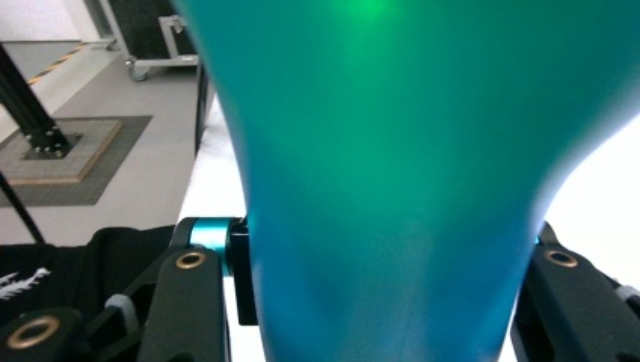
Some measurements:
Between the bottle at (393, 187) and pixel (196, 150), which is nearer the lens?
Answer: bottle at (393, 187)
